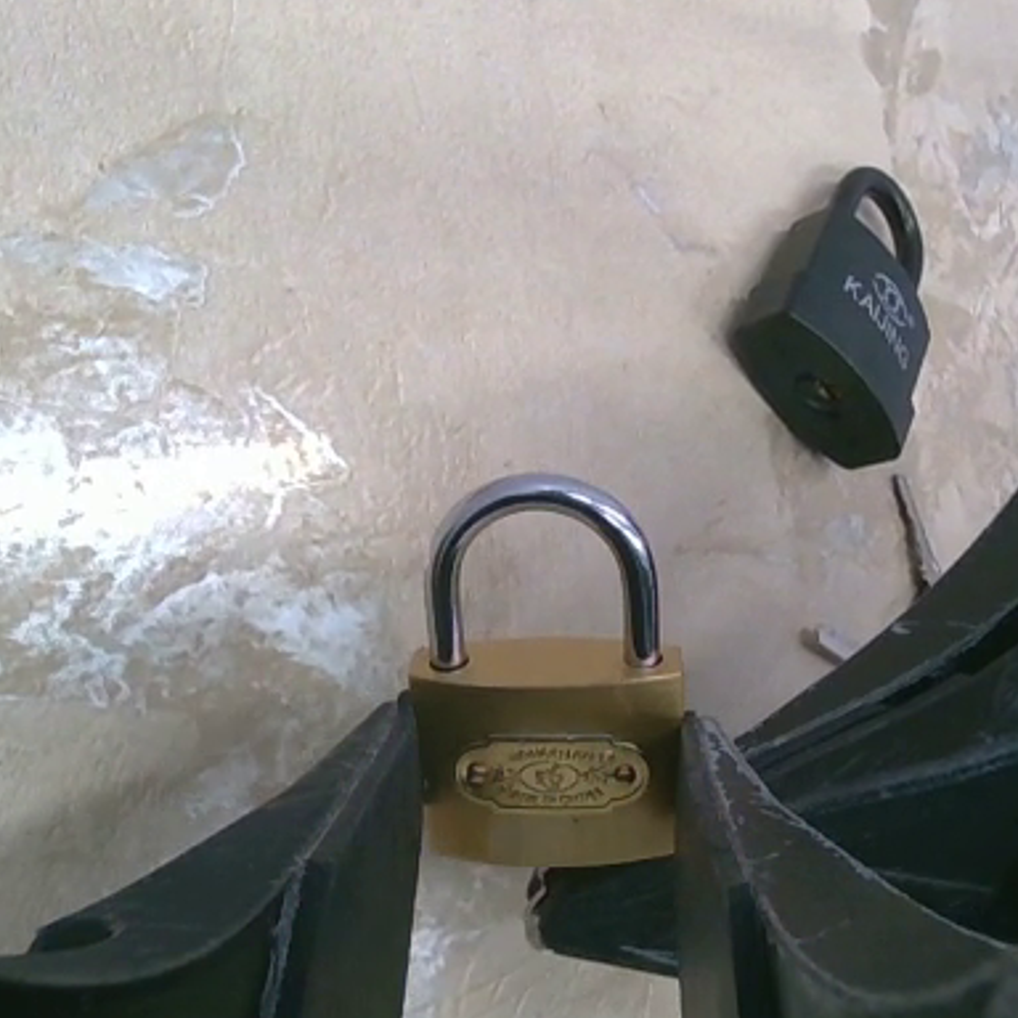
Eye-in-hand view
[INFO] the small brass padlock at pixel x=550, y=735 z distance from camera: 140mm
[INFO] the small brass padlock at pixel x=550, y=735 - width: 37mm
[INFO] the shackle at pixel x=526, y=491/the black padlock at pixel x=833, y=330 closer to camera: The shackle
